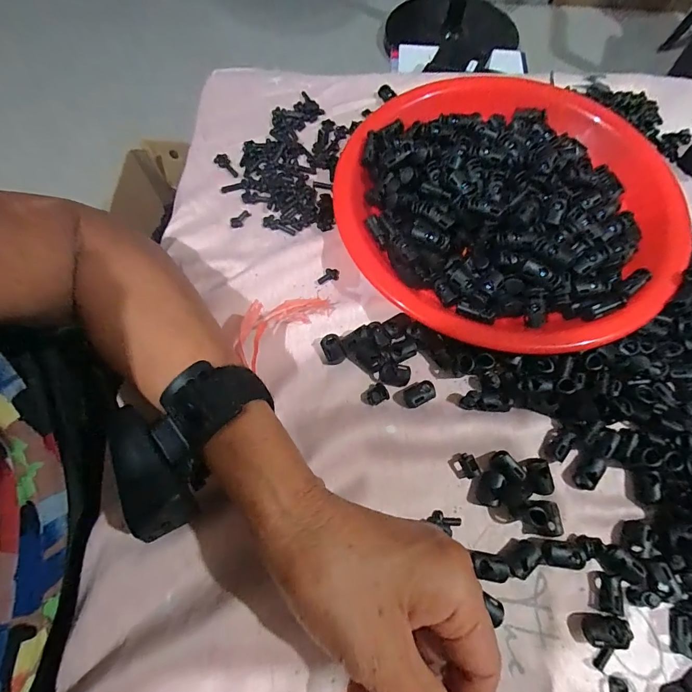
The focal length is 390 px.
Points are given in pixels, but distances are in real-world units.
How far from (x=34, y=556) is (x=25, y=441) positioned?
0.070 meters

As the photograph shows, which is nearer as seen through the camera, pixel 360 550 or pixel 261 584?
pixel 360 550

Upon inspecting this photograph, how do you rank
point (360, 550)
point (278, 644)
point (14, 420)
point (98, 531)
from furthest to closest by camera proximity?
1. point (14, 420)
2. point (98, 531)
3. point (278, 644)
4. point (360, 550)

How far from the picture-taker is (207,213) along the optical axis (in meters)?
0.318

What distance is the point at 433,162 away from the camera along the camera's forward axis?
303mm

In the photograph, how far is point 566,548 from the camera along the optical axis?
0.723 ft

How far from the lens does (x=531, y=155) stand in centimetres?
29.9

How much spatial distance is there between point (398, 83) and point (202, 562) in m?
0.416

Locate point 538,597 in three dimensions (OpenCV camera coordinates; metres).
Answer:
(0.109, 0.143, 0.219)

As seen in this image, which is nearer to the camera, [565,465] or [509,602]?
[509,602]

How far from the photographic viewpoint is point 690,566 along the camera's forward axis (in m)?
0.212

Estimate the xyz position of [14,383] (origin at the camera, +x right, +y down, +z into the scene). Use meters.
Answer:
(-0.228, 0.026, 0.265)

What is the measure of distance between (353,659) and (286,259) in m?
0.243

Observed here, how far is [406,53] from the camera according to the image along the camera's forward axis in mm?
625

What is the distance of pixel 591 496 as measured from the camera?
0.238 m

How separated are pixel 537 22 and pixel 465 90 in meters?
1.102

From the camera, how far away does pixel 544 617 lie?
8.46 inches

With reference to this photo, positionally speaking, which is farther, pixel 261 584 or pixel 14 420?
pixel 14 420

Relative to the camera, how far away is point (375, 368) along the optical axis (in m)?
0.268

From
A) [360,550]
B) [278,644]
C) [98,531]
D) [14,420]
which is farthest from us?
[14,420]

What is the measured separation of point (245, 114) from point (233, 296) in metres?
0.199

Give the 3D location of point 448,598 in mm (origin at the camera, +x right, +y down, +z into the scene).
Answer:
(44, 108, 165)

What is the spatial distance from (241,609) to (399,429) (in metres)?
0.131
